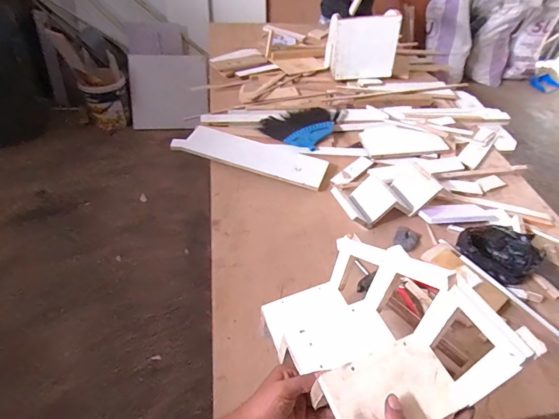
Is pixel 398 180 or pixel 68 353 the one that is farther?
pixel 68 353

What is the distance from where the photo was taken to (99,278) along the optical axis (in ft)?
5.307

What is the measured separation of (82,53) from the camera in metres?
2.096

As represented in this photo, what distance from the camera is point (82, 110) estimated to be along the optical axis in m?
2.113

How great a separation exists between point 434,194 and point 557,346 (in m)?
0.501

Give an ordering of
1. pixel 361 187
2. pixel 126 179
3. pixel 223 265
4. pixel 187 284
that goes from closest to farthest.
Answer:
pixel 223 265
pixel 361 187
pixel 187 284
pixel 126 179

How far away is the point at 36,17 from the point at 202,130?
1.594 m

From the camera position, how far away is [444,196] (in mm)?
1144

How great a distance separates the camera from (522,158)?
7.787 ft

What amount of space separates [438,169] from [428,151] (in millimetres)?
94

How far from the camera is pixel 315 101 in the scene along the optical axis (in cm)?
152.2

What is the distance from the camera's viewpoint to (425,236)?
1.095 meters

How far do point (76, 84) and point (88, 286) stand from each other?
1363mm

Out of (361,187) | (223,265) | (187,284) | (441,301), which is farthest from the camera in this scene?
(187,284)

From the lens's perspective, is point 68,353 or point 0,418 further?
point 68,353

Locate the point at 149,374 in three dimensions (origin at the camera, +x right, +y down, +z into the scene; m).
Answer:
(-0.537, 0.681, 1.452)

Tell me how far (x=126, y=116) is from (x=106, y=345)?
57.92 inches

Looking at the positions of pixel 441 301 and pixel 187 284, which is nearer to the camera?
pixel 441 301

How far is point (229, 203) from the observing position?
1.133 meters

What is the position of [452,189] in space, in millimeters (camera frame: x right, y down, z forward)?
(614, -71, 1245)

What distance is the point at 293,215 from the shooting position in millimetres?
1129

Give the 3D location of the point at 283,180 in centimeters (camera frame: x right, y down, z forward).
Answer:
(1.4, -10.1, 120.8)

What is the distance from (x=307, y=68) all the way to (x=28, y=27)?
1665mm
